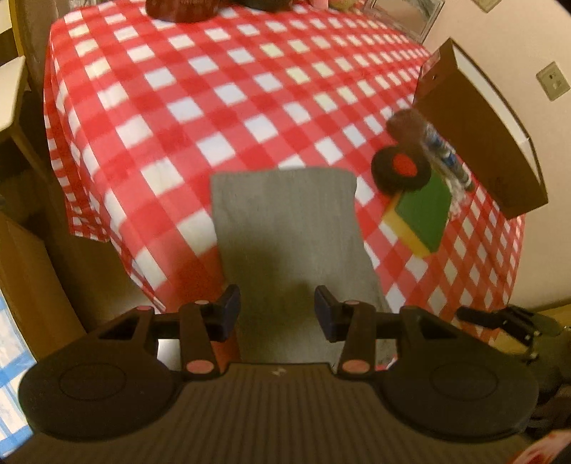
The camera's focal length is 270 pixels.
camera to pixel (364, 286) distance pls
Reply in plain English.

23.0cm from the camera.

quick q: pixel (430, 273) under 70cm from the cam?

yes

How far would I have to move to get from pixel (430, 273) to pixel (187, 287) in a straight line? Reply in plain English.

Straight line: 26.5cm.

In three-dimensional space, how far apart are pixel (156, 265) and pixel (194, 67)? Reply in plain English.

Estimated: 21.4cm.

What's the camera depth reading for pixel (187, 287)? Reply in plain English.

It's roughly 17.8cm from the lens.

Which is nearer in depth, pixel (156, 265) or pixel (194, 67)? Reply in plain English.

I'd say pixel (156, 265).

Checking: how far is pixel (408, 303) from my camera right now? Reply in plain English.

24.9cm from the camera.

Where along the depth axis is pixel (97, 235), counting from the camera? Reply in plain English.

Estimated at 65.9cm.

